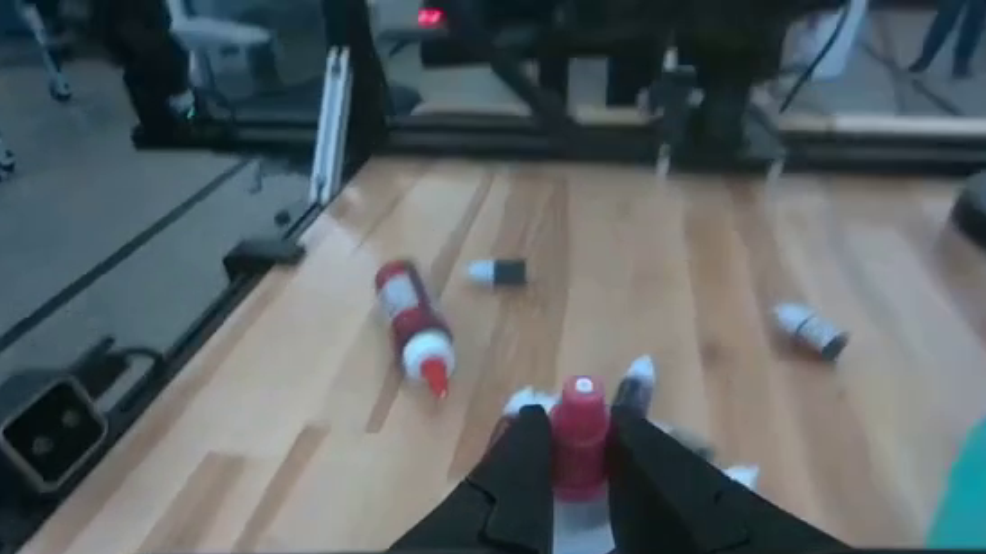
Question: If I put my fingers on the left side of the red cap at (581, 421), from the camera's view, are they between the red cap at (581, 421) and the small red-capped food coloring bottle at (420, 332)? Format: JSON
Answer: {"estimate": "yes"}

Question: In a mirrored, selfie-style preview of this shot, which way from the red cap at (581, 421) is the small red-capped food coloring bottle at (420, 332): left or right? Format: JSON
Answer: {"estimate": "right"}

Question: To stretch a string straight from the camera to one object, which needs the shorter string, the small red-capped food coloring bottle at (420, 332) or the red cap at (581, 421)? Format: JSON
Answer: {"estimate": "the red cap"}

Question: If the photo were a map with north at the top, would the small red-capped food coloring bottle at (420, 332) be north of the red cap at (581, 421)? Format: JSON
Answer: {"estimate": "yes"}

